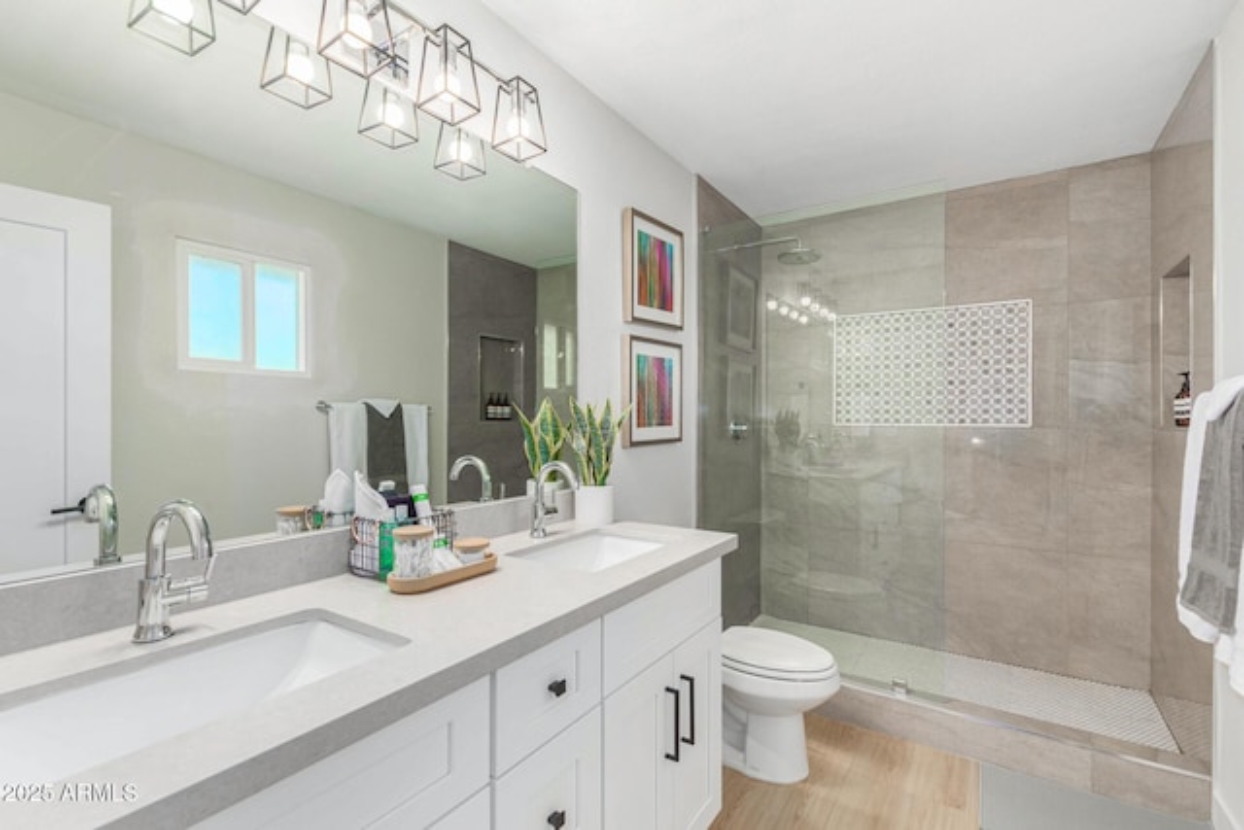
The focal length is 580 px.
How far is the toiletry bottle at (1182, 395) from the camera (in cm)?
217.2
